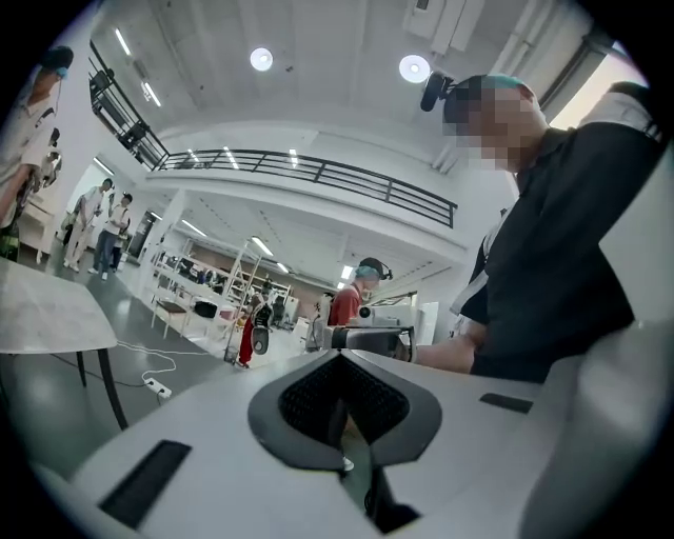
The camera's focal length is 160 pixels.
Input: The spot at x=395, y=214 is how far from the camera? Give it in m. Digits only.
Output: 2.17
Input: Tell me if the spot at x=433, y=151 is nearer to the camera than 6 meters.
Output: yes
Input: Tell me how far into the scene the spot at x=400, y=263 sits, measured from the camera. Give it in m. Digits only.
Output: 3.62
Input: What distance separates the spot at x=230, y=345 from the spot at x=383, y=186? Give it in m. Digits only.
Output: 4.12
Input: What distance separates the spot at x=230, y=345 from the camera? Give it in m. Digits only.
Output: 2.55
